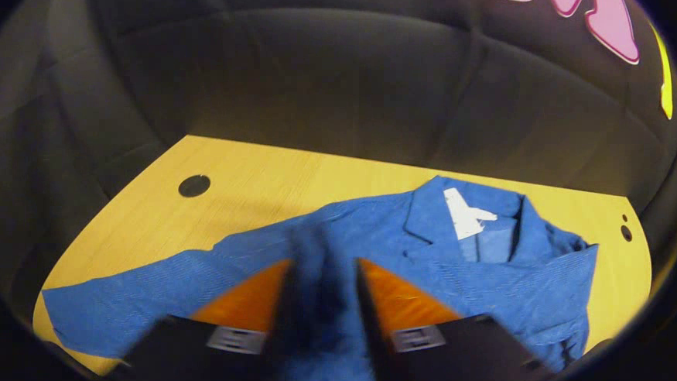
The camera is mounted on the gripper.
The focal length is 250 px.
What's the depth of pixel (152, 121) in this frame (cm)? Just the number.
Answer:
38.1
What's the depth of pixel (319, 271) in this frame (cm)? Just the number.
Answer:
25.7
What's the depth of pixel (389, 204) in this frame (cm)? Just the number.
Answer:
34.6
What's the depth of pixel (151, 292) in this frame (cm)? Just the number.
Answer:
23.2
